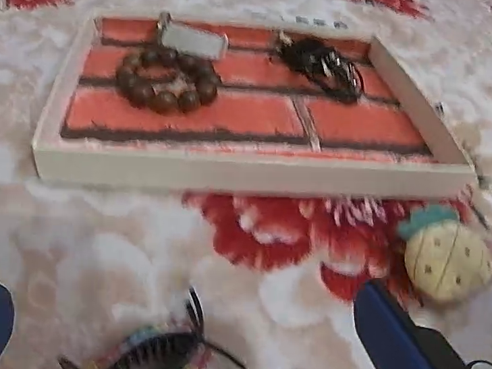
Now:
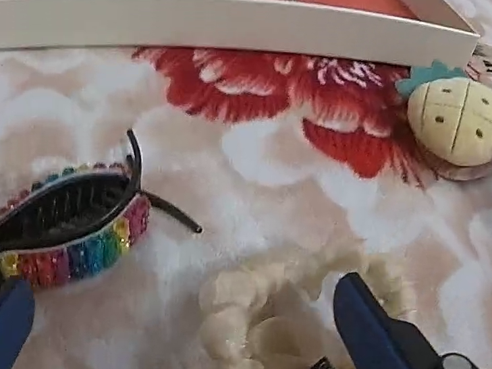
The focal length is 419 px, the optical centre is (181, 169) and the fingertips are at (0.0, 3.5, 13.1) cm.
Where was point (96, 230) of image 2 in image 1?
out of view
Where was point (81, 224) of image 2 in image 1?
out of view
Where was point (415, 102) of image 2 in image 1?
[411, 251]
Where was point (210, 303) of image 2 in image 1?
out of view
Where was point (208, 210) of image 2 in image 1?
[250, 350]
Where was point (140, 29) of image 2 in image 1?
[187, 178]
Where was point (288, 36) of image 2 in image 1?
[311, 184]
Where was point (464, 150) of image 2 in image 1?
[445, 293]
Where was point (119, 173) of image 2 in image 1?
[189, 331]
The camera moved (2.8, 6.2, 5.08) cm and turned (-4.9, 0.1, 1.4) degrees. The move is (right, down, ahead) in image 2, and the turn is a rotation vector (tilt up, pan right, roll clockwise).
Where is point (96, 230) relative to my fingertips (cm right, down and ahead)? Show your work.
Same point in image 1: out of view, so can't triangulate
Estimated depth ≈ 13.9 cm
Right of the camera = (x − centre x) × depth ÷ focal length = (96 − 181) × 13.9 ÷ 419 = -2.8 cm
Down from the camera = (y − centre y) × depth ÷ focal length = (230 − 169) × 13.9 ÷ 419 = 2.0 cm
From the fingertips = (right, down, depth) − fingertips = (-2.8, 2.0, 13.9) − (0.0, 3.5, 13.1) = (-2.8, -1.5, 0.8) cm
Between the fingers? maybe
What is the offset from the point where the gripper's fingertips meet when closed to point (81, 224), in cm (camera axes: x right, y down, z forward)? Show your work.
Same point in image 1: out of view, so can't triangulate
Estimated depth ≈ 14.3 cm
Right of the camera = (x − centre x) × depth ÷ focal length = (81 − 181) × 14.3 ÷ 419 = -3.4 cm
Down from the camera = (y − centre y) × depth ÷ focal length = (224 − 169) × 14.3 ÷ 419 = 1.9 cm
From the fingertips = (right, down, depth) − fingertips = (-3.4, 1.9, 14.3) − (0.0, 3.5, 13.1) = (-3.4, -1.6, 1.2) cm
Between the fingers? no
